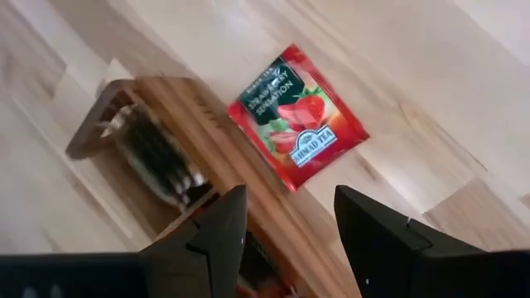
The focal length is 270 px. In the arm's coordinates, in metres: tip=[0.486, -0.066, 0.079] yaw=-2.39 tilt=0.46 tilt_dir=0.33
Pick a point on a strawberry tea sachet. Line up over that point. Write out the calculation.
Strawberry tea sachet: pixel (290, 112)
Spot straight below the gripper: (333, 159)
Error right in the picture ≈ -0.029 m
Error up in the picture ≈ 0.030 m
Picture right, in the arm's axes = (cos(yaw), sin(yaw)) = (cos(-2.39), sin(-2.39)) = (-0.731, -0.683)
Picture up, in the arm's axes = (-sin(yaw), cos(yaw)) = (0.683, -0.731)
Move = error right × picture right + error up × picture up = -0.029 × (-0.731, -0.683) + 0.030 × (0.683, -0.731) = (0.042, -0.002) m
New position = tip + move = (0.486, -0.066) + (0.042, -0.002) = (0.528, -0.068) m
Distance to move = √(0.042² + (-0.002)²) = 0.042 m
Already lined up (within 0.02 m)? 0.042 ≥ 0.02, so no
